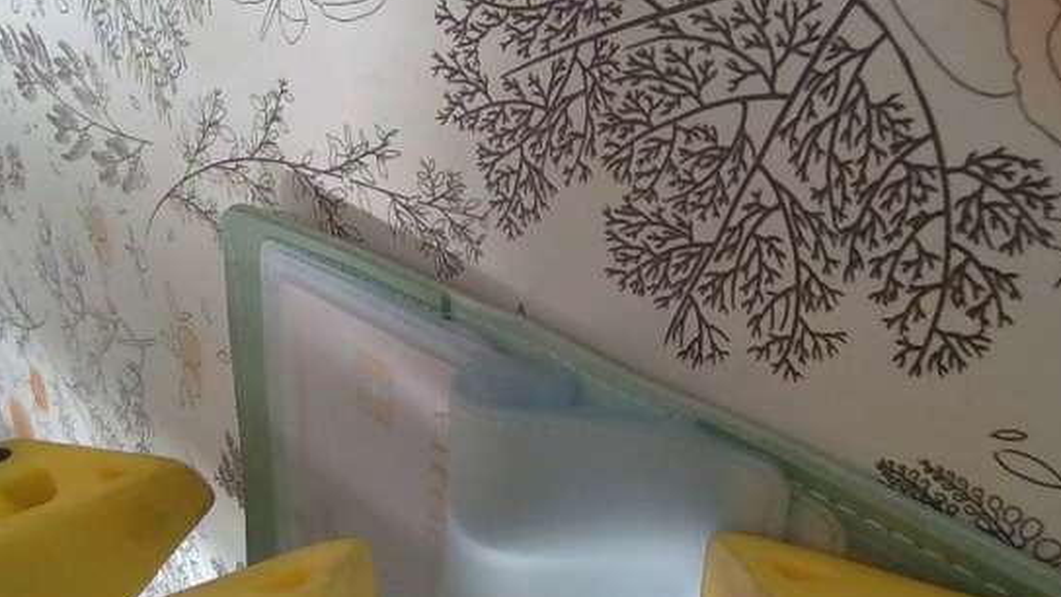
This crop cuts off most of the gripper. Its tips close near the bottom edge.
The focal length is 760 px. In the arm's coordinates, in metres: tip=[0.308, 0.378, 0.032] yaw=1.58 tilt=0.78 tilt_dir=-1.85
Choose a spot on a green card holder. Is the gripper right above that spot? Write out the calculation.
Green card holder: pixel (894, 533)
Where the gripper would land: (586, 542)
Error right in the image ≈ 0.034 m
Error up in the image ≈ 0.011 m
Image right, in the arm's axes = (cos(yaw), sin(yaw)) = (cos(1.58), sin(1.58)) = (-0.009, 1.000)
Image up, in the arm's axes = (-sin(yaw), cos(yaw)) = (-1.000, -0.009)
Move = error right × image right + error up × image up = 0.034 × (-0.009, 1.000) + 0.011 × (-1.000, -0.009) = (-0.011, 0.034) m
Target = tip + move = (0.308, 0.378) + (-0.011, 0.034) = (0.297, 0.412) m
Distance to move = √((-0.011)² + 0.034²) = 0.036 m
Lined up (within 0.02 m)? 0.036 ≥ 0.02, so no
